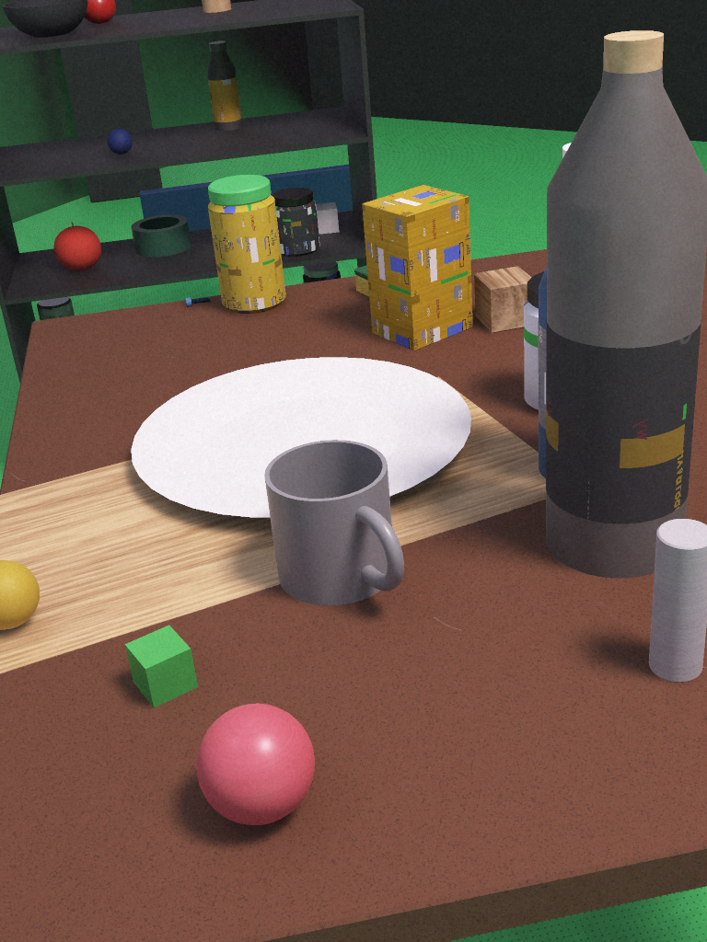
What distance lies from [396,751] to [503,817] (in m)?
0.069

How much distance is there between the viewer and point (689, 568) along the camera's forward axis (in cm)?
57.1

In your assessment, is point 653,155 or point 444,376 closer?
point 653,155

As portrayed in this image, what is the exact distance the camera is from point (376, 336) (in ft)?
3.477

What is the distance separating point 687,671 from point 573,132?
13.259 ft

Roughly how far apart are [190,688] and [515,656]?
18.6 cm

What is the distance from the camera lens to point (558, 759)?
22.30 inches

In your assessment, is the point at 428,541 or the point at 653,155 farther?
the point at 428,541

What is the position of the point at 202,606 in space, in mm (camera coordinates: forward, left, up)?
(704, 94, -85)

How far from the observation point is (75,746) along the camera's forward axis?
0.604 metres

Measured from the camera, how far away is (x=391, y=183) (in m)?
3.922

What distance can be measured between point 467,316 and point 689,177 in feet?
1.530

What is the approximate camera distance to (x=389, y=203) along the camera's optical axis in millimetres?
995

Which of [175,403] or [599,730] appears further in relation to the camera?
[175,403]

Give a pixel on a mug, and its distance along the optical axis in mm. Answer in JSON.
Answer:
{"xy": [336, 529], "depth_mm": 667}

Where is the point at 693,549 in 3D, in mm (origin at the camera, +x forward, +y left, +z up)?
(565, -171, -40)

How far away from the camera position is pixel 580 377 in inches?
25.20

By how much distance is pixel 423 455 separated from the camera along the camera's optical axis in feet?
2.709

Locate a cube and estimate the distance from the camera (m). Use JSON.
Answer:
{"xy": [161, 665], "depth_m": 0.617}
